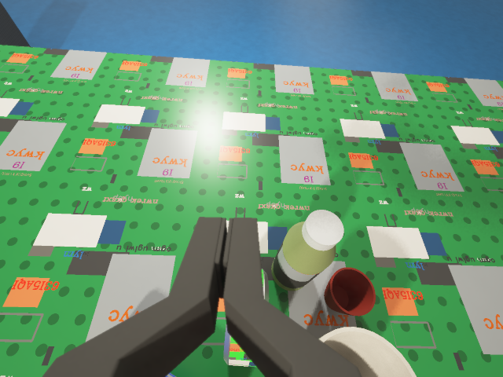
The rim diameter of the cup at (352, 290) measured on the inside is 4.3 centimetres.
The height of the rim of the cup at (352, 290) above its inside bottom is 4.5 centimetres.
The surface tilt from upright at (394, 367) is 7°.
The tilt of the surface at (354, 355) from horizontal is 83°.
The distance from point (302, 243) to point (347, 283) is 12.8 centimetres.
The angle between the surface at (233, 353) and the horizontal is 51°.
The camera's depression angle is 58°.
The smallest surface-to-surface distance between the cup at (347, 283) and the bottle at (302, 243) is 1.4 centimetres.
